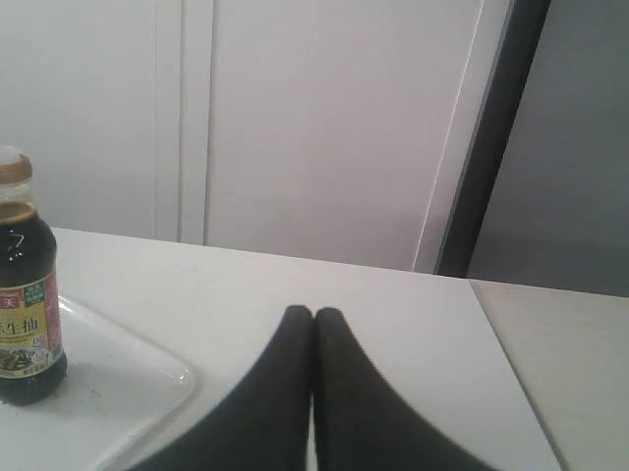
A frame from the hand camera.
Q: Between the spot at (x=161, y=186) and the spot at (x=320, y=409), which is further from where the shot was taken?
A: The more distant is the spot at (x=161, y=186).
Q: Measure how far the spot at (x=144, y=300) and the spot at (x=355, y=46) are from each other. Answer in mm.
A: 703 mm
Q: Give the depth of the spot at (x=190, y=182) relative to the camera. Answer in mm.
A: The camera is 1182 mm from the spot at (x=190, y=182).
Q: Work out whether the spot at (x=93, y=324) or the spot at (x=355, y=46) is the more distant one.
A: I'd go with the spot at (x=355, y=46).
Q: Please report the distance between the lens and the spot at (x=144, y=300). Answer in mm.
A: Close to 617 mm.
